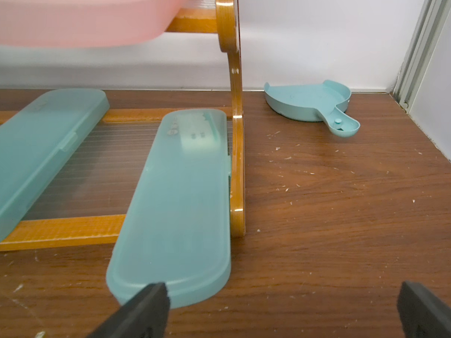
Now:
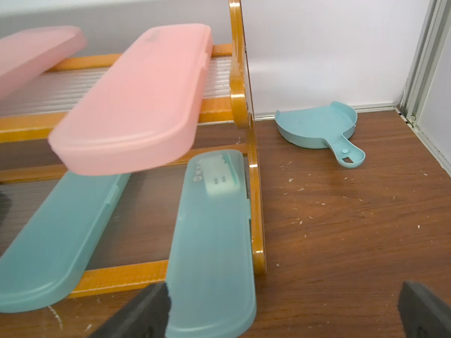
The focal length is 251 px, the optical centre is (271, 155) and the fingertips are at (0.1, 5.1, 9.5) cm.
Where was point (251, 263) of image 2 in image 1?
[228, 222]
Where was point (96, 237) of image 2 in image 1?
[41, 184]
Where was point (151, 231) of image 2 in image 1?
[110, 185]
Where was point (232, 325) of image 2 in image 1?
[196, 284]
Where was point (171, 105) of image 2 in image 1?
out of view
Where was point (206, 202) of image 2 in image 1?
[179, 156]
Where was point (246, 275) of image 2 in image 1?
[220, 234]
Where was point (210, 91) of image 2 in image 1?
[192, 7]
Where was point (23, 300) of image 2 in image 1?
out of view
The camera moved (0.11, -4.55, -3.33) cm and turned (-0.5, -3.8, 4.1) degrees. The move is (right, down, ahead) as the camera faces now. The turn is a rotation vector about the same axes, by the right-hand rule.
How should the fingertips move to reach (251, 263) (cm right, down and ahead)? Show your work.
Match in image 1: (228, 222)
Lens distortion: small
With the camera's turn undone = (228, 222) rotated by (0.5, 3.8, -4.1) degrees = (250, 221)
Shift in y = 221 - 263 = -42 px
Pixels from centre = 221 - 155 = 66 px
Depth = (focal length · move down - pixels from centre · move ahead) / shift = (251 · (-4.55) - 66 · (-3.33)) / (-42) = (-1142.05 - (-219.78)) / (-42) = -922.27 / (-42) = 22.0 cm
Right of the camera ≈ -1.8 cm
Down from the camera ≈ 8.8 cm
From the fingertips = (right, down, depth) - fingertips = (-1.8, 8.8, 22.0) - (0.1, 5.1, 9.5) = (-1.9, 3.7, 12.5) cm
Between the fingers? no
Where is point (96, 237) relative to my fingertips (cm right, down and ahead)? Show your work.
Match in image 1: (41, 184)
Lens distortion: small, but non-square pixels can throw off triangulation
Estimated depth ≈ 26.4 cm
Right of the camera ≈ -18.6 cm
Down from the camera ≈ 8.0 cm
From the fingertips = (right, down, depth) - fingertips = (-18.6, 8.0, 26.4) - (0.1, 5.1, 9.5) = (-18.7, 2.9, 16.9) cm
Between the fingers? no
